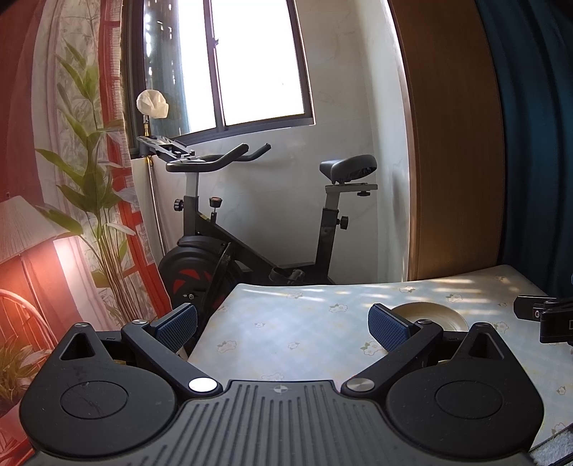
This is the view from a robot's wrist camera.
- Point (404, 137) — depth?
- 28.0 inches
- which of point (188, 452) and the red patterned curtain near (64, 179) does the camera see from farther away
- the red patterned curtain near (64, 179)
- How much greater is the camera distance to point (309, 175) than to point (348, 307)?
- 24.8 inches
- Estimate the real-world distance between point (488, 283) and the red patterned curtain near (64, 179).
- 46.7 inches
- Could you check if point (488, 283) is closer to the camera than 40 inches? (Y/N)
- Y
- Going by depth from the camera, is point (329, 111) the nearer one relative to point (115, 86)? (Y/N)
- N
